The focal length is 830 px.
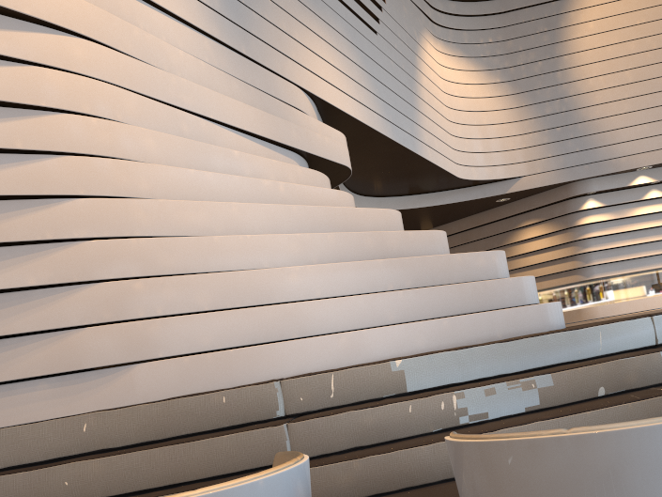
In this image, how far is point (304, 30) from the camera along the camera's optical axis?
6.23m

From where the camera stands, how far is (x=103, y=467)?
10.6 feet

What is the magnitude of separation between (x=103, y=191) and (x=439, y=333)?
1815 mm

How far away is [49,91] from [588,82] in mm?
8748

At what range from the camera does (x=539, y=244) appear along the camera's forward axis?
1161cm

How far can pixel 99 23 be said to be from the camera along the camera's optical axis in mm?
3784

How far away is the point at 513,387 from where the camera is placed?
384cm

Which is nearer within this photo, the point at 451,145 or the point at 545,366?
the point at 545,366

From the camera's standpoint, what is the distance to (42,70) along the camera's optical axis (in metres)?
3.44

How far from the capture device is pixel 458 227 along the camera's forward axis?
12.5 meters

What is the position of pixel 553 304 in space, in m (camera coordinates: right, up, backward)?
(1.28, -0.33, -4.77)

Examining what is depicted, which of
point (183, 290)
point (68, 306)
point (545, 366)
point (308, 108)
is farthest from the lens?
point (308, 108)

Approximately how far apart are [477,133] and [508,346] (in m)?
6.97

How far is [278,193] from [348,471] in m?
1.80

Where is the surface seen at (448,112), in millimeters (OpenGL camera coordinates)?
(1437, 1659, -10340)

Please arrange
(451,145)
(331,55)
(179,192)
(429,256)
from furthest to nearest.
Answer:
(451,145) → (331,55) → (429,256) → (179,192)

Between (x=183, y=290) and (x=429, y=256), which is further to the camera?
(x=429, y=256)

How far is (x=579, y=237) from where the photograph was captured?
11.1 metres

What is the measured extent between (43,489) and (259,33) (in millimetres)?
3325

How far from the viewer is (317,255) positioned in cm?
428

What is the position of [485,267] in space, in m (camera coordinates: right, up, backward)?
(0.90, -0.11, -4.85)

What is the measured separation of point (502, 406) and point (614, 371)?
673mm

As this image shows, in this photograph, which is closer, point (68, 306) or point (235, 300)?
point (68, 306)
